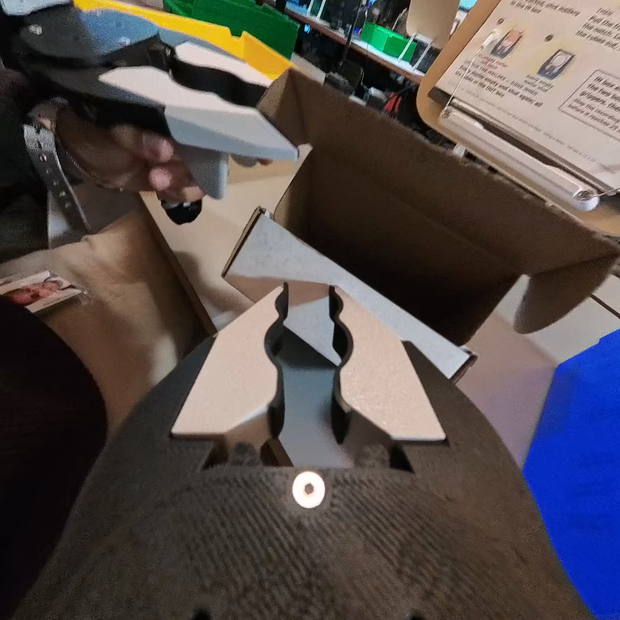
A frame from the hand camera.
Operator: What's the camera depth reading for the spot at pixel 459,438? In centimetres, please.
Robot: roughly 6.3 cm
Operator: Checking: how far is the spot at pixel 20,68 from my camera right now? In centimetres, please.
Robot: roughly 15.0 cm
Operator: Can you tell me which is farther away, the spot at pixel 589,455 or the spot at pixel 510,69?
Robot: the spot at pixel 510,69
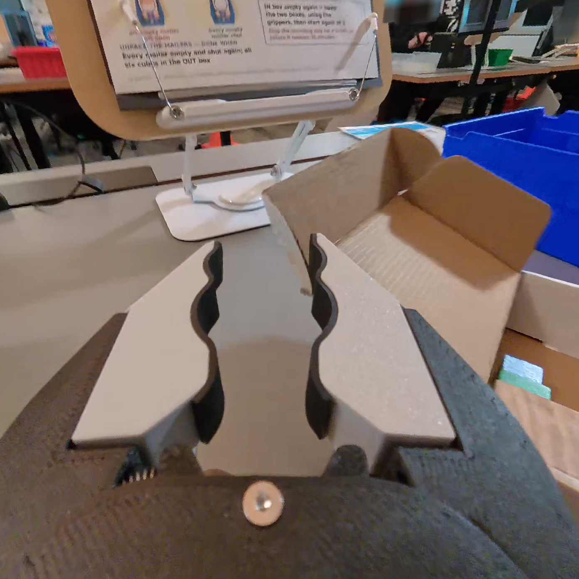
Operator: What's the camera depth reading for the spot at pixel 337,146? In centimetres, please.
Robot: roughly 70.2 cm
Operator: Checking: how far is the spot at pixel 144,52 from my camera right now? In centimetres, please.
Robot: roughly 27.0 cm
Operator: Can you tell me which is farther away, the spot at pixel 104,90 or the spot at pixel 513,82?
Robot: the spot at pixel 513,82
